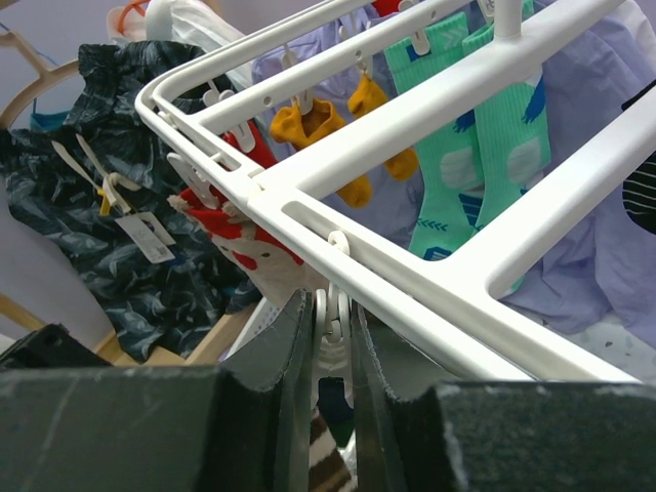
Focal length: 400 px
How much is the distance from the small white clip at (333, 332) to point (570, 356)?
approximately 6.6 cm
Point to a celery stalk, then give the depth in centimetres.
celery stalk not visible
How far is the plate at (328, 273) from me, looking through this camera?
can't see any plate
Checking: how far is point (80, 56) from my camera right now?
approximately 45.8 cm
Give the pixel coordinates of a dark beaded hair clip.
can't see any dark beaded hair clip
